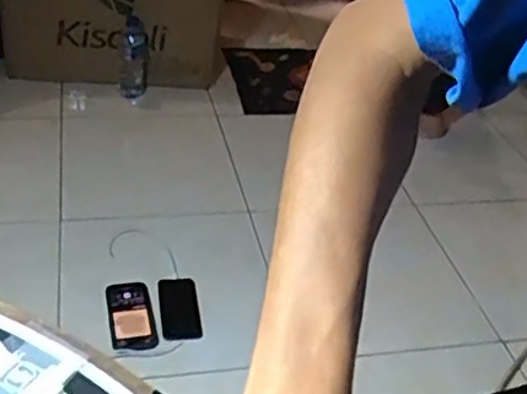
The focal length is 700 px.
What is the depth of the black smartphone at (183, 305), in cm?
125.9
